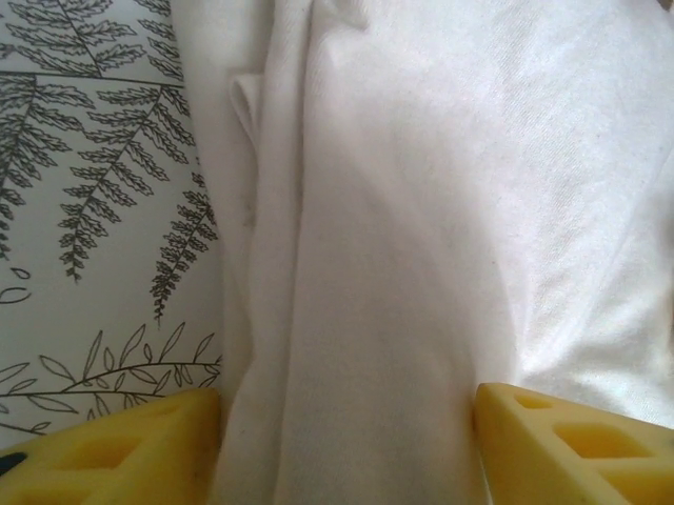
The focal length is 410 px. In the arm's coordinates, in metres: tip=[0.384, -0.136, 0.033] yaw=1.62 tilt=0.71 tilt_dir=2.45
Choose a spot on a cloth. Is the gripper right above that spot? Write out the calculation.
Cloth: pixel (457, 163)
Where the gripper would land: (348, 403)
Gap right in the image ≈ 0.033 m
Gap up in the image ≈ 0.058 m
Image right, in the arm's axes = (cos(yaw), sin(yaw)) = (cos(1.62), sin(1.62)) = (-0.049, 0.999)
Image up, in the arm's axes = (-sin(yaw), cos(yaw)) = (-0.999, -0.049)
Move = gap right × image right + gap up × image up = 0.033 × (-0.049, 0.999) + 0.058 × (-0.999, -0.049) = (-0.060, 0.030) m
New position = tip + move = (0.384, -0.136) + (-0.060, 0.030) = (0.324, -0.106) m
Length of the move = √((-0.060)² + 0.030²) = 0.067 m
Lined up (within 0.02 m)? 0.067 ≥ 0.02, so no
